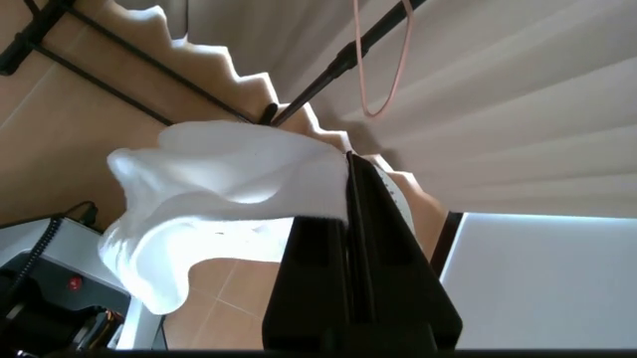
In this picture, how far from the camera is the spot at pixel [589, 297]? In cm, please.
94.0 cm.
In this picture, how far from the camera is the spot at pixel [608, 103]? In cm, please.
62.8 cm.
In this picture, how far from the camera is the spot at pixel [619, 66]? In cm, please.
55.4 cm.
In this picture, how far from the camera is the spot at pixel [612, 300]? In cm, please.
89.2 cm.
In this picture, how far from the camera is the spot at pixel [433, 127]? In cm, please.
99.8 cm.
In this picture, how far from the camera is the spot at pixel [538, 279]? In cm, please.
109.2 cm.
